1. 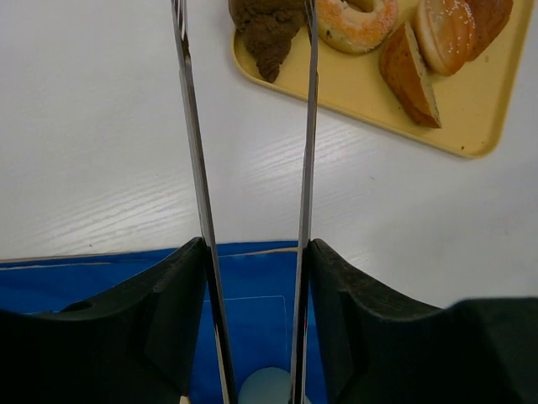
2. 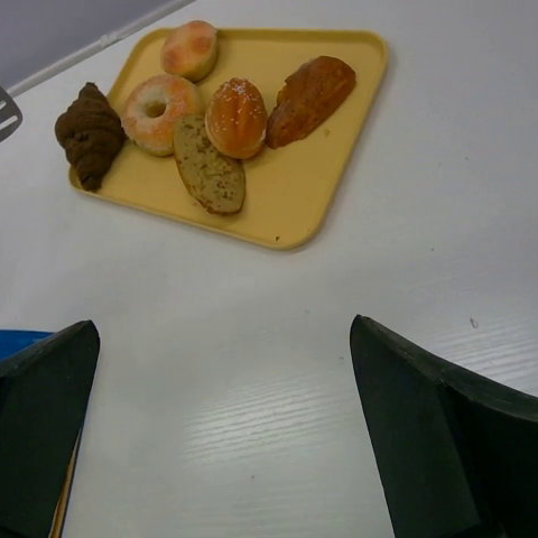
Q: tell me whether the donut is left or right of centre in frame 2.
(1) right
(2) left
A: 2
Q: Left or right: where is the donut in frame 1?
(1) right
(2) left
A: 1
